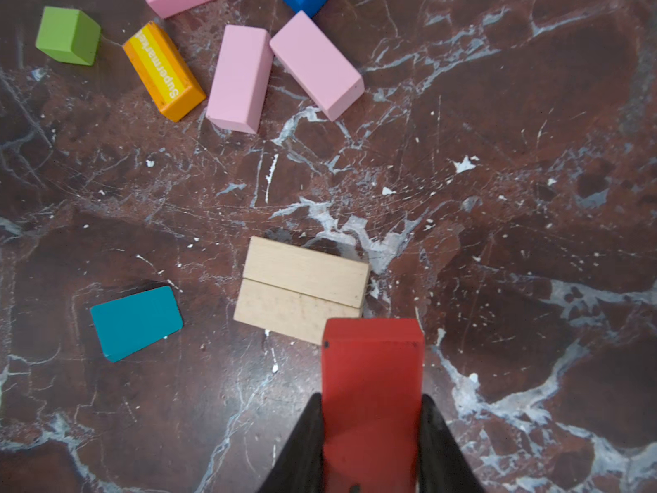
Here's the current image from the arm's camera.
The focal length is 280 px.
Suppose a leash fixed at the camera lets a toy go as far as the red block located at <373, 351> at most. Could the toy get to the pink block located at <323, 72>?
Answer: no
Assuming the orange block located at <167, 77> and the red block located at <373, 351> were identical in real size, which would cover fewer pixels, the orange block located at <167, 77> or the red block located at <373, 351>?
Answer: the orange block
From the camera's view, which side of the orange block located at <167, 77> should you push, left or right, to slide it toward the pink block located at <323, 72>?
Answer: left
Suppose the frame were flipped horizontally; would the orange block located at <167, 77> then be leftward of the red block located at <373, 351>?
Answer: no
